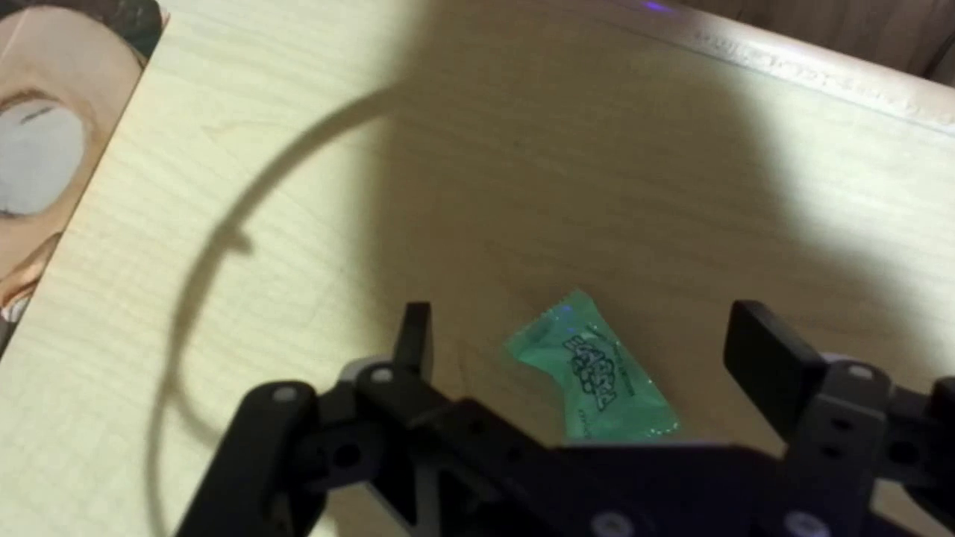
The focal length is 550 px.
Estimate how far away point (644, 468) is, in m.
0.091
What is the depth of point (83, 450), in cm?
22.6
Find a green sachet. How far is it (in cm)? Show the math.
Position in the image: (603, 372)
Edges: (563, 405), (631, 354)
Span in the image = √((631 - 563)² + (405 - 354)²) = 85 px
True span ≈ 2.9 cm
Depth = focal length · true span / span in the image = 550 · 2.9 / 85 = 18.8 cm
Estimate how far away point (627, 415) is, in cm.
18.5
